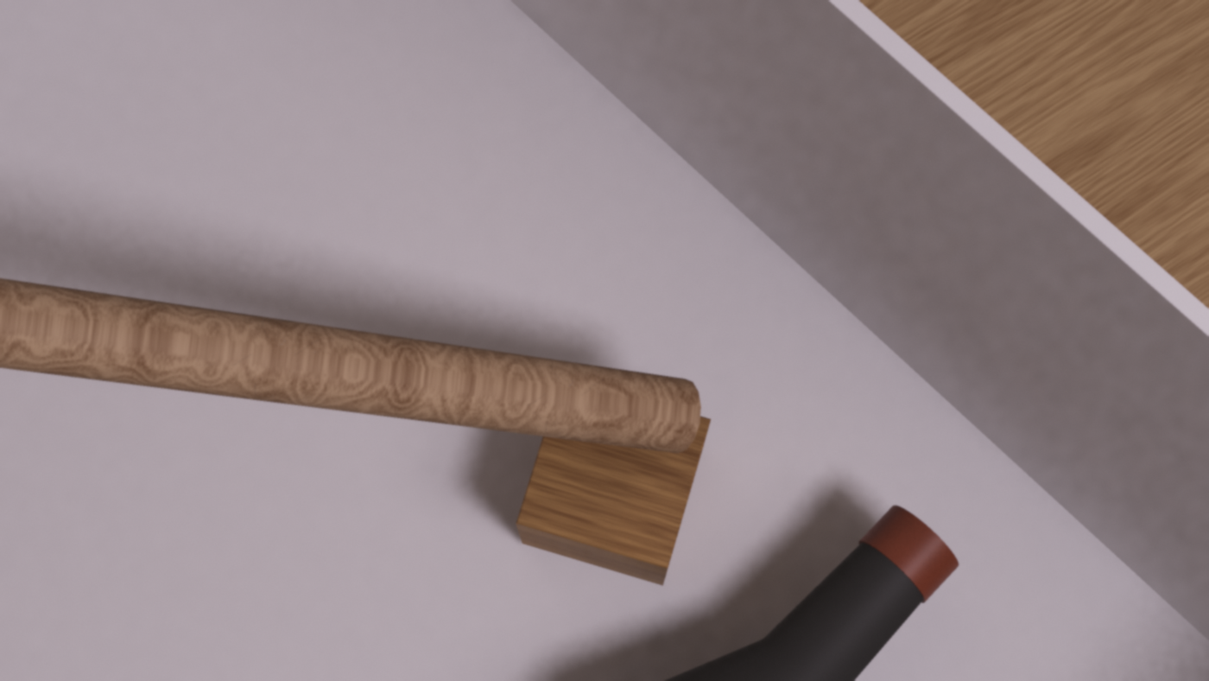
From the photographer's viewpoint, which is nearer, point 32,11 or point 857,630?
point 857,630

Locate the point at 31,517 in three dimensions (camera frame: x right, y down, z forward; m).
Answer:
(-0.207, 0.064, 0.708)

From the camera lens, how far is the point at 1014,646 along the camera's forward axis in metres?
0.697

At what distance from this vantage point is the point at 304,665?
69.5cm

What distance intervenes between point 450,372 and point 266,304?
151 mm

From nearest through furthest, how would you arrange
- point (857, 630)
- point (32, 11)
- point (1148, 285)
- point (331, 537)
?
point (1148, 285) < point (857, 630) < point (331, 537) < point (32, 11)

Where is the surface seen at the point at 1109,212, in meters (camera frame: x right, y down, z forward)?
(0.190, -0.048, 0.737)

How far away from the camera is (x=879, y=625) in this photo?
649 mm

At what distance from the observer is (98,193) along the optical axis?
736 mm

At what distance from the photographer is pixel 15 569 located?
0.703 meters

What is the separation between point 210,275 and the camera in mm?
728

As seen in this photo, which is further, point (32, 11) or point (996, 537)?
point (32, 11)

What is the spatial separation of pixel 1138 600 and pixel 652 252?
0.216m

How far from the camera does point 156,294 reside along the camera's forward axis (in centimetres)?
72.7

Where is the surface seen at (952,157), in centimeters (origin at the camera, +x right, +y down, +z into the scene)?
(9.6, -5.0, 53.9)

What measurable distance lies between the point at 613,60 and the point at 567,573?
0.186 m

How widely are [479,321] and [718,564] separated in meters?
0.125

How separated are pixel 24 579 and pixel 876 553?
0.303 metres

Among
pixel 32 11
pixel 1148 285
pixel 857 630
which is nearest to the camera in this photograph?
pixel 1148 285

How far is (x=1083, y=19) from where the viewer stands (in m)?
0.755

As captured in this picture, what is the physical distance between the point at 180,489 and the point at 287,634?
2.60 inches

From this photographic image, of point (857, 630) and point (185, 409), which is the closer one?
point (857, 630)

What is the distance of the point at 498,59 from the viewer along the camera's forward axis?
0.748 meters
